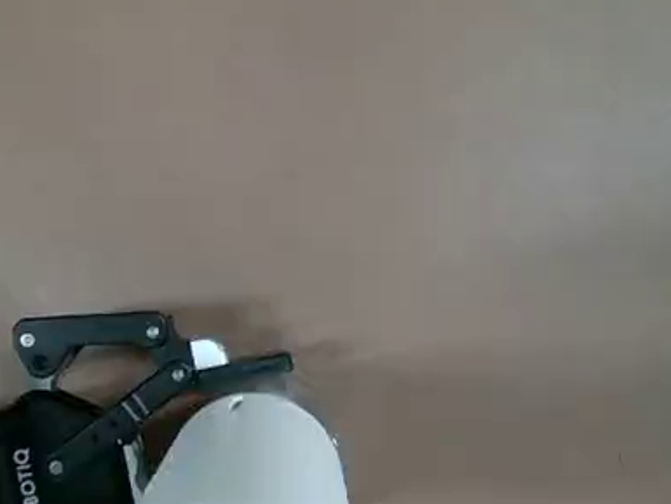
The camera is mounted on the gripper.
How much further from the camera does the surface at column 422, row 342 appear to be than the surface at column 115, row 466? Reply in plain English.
Seen from the camera, the surface at column 422, row 342 lies further off than the surface at column 115, row 466 by about 5.6 cm.
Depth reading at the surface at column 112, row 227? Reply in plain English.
The estimated depth of the surface at column 112, row 227 from the camera is 30.6 cm.
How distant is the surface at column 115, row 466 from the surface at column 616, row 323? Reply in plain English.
The 3D distance between the surface at column 616, row 323 and the surface at column 115, row 466 comes to 22.2 cm.
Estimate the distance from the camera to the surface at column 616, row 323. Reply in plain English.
The surface at column 616, row 323 lies at roughly 30.7 cm from the camera.
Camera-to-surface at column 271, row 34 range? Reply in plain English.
The distance between the lens and the surface at column 271, row 34 is 31.3 cm.
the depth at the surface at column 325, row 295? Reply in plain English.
The range from the camera to the surface at column 325, row 295 is 30.6 cm.
